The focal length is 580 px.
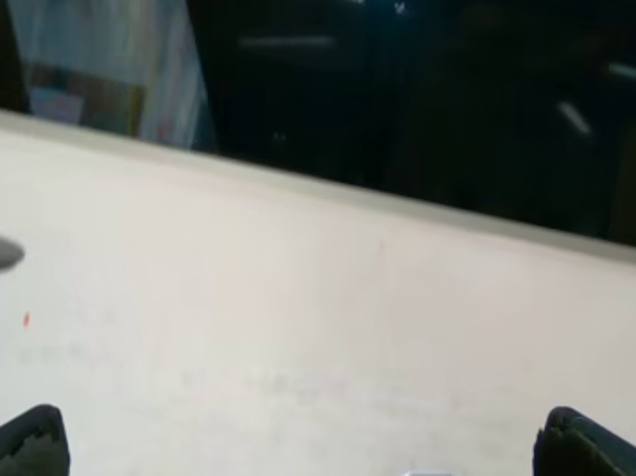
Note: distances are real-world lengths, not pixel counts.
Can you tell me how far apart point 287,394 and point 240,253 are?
0.166 m

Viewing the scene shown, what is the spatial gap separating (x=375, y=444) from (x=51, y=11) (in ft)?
1.957

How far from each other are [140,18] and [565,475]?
2.116 feet

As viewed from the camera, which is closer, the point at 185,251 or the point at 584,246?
the point at 185,251

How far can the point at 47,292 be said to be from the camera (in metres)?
0.604

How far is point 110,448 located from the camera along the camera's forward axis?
621 millimetres

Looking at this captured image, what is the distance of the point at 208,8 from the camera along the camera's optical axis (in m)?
0.632

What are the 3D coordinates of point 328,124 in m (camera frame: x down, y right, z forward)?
(-0.127, 0.011, 0.653)

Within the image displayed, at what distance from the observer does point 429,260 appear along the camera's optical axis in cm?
65.9

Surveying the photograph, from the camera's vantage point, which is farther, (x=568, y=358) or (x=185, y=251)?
(x=568, y=358)

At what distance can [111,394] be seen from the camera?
61.8 centimetres

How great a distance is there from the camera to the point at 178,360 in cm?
62.6

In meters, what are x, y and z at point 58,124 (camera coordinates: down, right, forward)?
(-0.122, -0.280, 0.614)

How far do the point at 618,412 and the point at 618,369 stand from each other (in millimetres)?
52

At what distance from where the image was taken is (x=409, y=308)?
2.163ft

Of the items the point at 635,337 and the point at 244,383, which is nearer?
the point at 244,383

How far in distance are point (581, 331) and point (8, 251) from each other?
2.012 feet

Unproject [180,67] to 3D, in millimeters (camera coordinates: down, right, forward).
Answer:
(-187, -152, 631)

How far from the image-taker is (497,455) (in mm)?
685

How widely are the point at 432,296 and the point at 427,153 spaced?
0.163 meters

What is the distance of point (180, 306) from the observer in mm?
623
